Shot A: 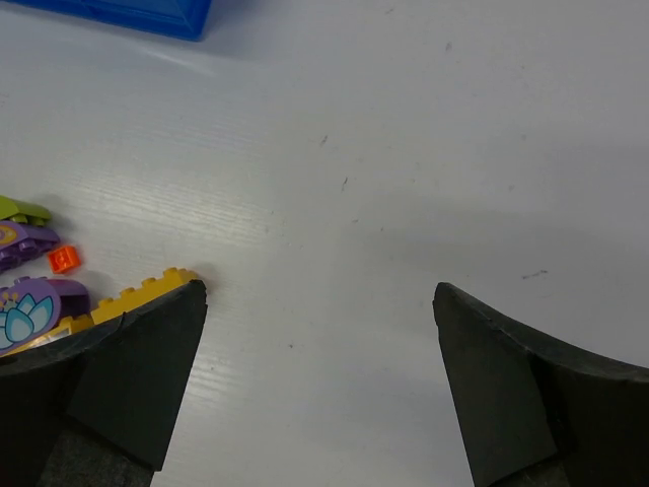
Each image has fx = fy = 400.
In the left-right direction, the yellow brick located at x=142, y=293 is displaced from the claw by 0.119 m left.
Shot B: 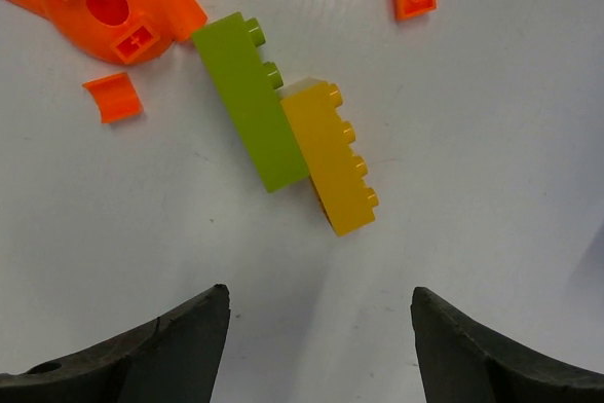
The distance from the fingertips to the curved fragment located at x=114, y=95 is 0.115 m.
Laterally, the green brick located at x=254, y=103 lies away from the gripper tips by 0.024 m left.
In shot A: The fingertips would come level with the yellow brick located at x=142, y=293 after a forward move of 0.057 m.
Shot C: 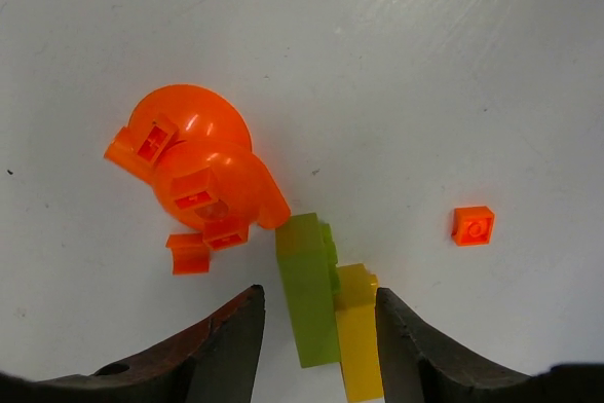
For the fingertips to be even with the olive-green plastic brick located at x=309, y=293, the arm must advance 0.009 m.
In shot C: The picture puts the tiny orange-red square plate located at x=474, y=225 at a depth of 0.186 m.
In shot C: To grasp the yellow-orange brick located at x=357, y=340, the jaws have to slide right.
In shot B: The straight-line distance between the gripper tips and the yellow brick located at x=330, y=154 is 0.057 m.
